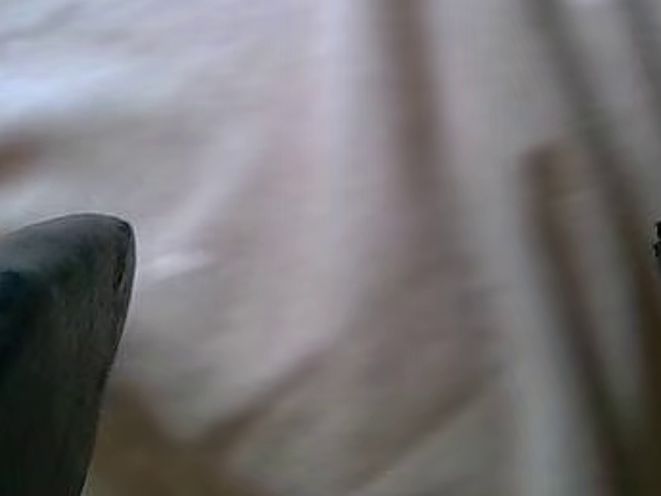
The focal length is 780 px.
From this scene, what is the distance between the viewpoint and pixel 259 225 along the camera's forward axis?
17.4cm

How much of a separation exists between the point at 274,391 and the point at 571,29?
0.097 meters

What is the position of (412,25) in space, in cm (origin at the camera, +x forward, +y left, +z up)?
(16.8, -1.8, 4.8)

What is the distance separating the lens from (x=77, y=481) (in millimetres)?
88

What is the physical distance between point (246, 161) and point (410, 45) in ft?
0.148

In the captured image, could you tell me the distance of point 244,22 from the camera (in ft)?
0.613

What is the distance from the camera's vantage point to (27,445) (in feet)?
0.239

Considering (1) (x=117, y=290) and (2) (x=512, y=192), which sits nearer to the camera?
(1) (x=117, y=290)

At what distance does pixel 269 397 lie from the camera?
0.172m

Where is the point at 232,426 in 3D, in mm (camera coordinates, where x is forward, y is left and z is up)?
(180, 21, -39)

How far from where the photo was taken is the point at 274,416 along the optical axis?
6.79 inches

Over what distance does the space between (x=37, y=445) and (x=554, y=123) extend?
115 millimetres

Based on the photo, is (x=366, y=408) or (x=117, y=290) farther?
(x=366, y=408)

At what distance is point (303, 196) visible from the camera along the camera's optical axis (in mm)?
170

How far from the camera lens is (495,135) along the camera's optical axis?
0.515ft

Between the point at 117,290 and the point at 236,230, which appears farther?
the point at 236,230

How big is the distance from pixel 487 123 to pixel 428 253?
29 mm

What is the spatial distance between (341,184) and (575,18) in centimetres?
5.9

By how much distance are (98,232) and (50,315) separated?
0.85 inches

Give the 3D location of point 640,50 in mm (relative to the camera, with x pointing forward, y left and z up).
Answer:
(155, -63, 40)

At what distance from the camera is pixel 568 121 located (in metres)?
0.154
